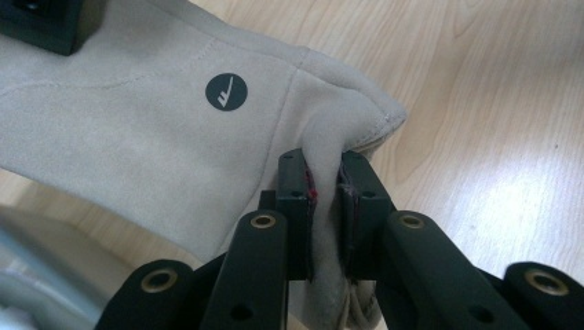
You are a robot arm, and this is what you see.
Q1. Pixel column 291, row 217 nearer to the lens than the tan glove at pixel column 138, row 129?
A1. Yep

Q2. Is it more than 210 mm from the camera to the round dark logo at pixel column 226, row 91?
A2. Nope

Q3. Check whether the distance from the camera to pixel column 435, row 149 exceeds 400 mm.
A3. Nope

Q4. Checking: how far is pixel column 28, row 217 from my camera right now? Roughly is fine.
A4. Approx. 202 mm

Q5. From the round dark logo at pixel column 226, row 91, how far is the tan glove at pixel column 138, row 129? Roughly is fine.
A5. Approx. 48 mm

